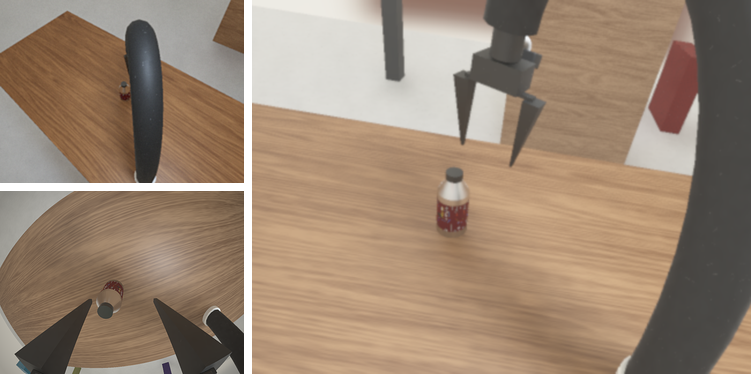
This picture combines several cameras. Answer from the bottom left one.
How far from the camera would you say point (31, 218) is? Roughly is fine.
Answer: It's roughly 102 centimeters from the lens.
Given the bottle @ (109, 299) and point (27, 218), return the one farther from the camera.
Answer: My answer is point (27, 218).
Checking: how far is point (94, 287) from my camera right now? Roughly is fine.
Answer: 32 centimeters.
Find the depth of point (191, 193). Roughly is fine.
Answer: Looks like 21 centimeters.
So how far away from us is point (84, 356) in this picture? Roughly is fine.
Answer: Roughly 44 centimeters from the viewpoint.
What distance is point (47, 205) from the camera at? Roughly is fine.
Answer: About 97 centimeters from the camera.
